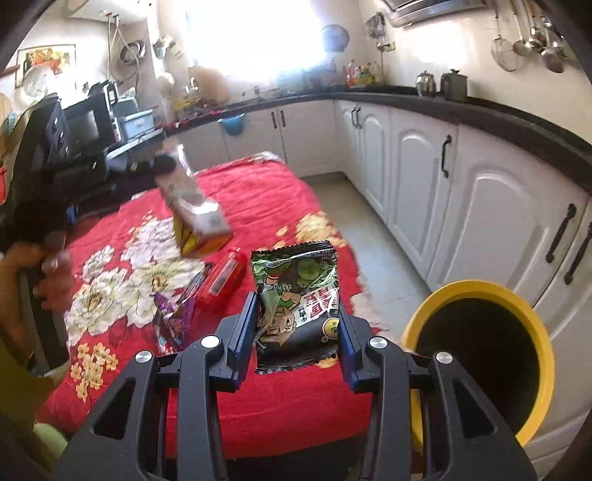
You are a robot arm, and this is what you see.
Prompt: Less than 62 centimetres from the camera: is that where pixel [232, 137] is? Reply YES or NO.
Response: NO.

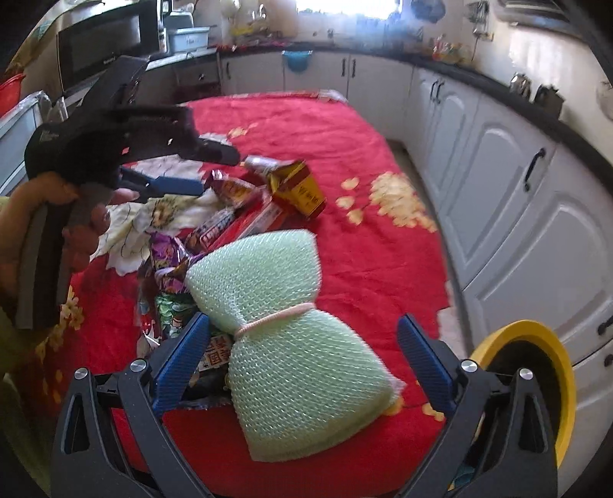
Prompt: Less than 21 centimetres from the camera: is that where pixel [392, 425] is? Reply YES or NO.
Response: YES.

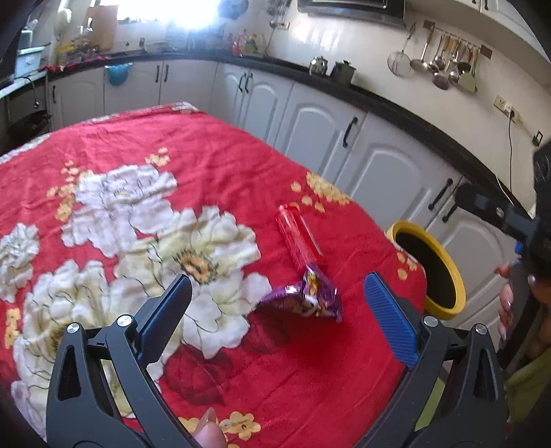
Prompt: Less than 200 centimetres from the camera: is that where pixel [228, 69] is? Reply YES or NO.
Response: YES.

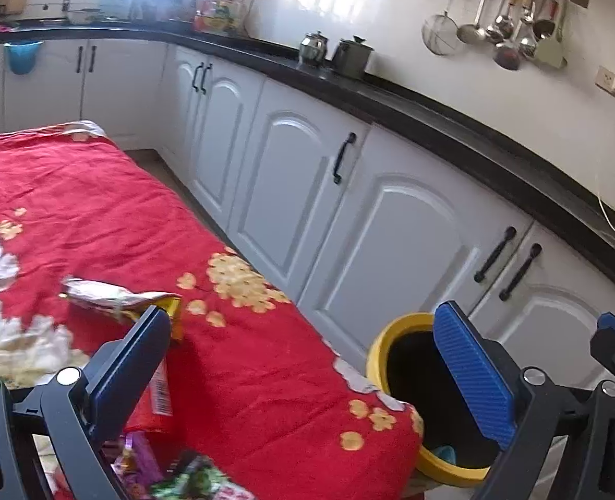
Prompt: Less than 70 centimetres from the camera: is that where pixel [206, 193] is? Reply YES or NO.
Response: NO.

